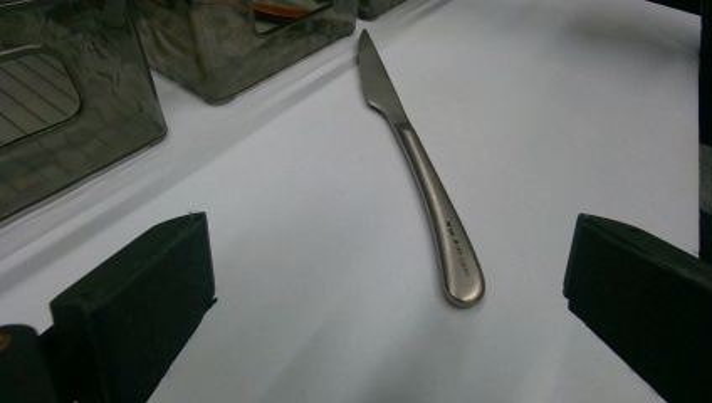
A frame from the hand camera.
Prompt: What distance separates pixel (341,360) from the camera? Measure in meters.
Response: 0.131 meters

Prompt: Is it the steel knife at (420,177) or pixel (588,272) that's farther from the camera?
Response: The steel knife at (420,177)

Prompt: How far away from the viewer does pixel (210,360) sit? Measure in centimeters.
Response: 12.7 centimeters

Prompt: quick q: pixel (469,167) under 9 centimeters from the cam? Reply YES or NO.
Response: NO

